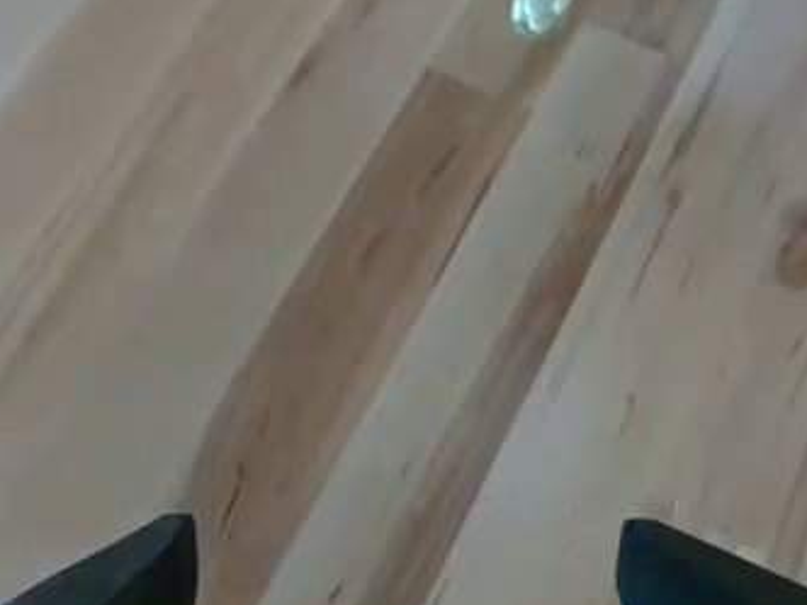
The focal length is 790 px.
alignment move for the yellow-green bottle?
6.3cm to the right, 9.6cm up
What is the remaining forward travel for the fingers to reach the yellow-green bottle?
23.6cm
